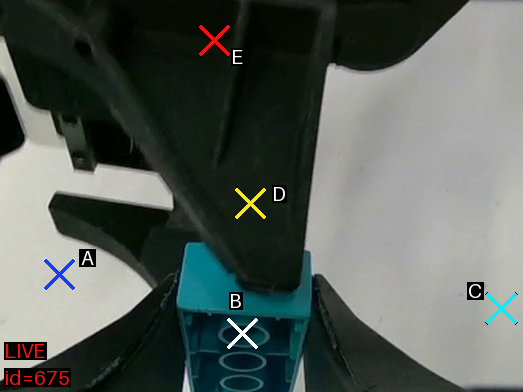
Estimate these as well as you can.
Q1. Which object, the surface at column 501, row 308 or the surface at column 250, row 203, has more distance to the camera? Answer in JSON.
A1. {"answer": "surface at column 501, row 308"}

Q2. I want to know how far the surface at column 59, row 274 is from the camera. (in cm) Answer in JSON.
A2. {"answer_cm": 52.9}

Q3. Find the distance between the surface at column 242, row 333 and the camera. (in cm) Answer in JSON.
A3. {"answer_cm": 13.1}

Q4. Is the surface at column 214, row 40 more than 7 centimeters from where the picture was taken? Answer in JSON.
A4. {"answer": true}

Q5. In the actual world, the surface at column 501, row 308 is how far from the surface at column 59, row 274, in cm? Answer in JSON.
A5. {"answer_cm": 41.5}

